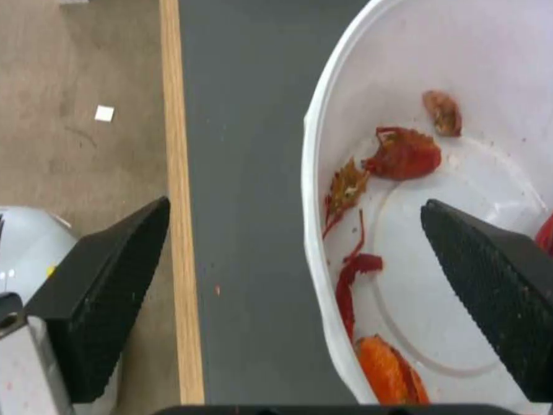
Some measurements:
How far does the camera sit from the spot at pixel [13, 158], in cm?

about 104.6cm

How far does the camera sit from the spot at pixel [438, 168], in cm?

about 24.4cm

How far does the camera sit from the spot at pixel [504, 60], in cm?

about 20.8cm

How far does the camera sit from the spot at pixel [133, 56], in cm?

about 120.3cm

How far does the camera sit from the spot at pixel [387, 331], in cm?

about 21.0cm

How far does the camera sit from the spot at pixel [265, 81], in cm?

about 25.9cm

If I'm looking through this camera, how far away is the spot at pixel [227, 363], in cm?

about 19.8cm

Tell me the distance between the spot at pixel [227, 363] and the spot at pixel [13, 158]. (Unit: cm)

about 126.4cm

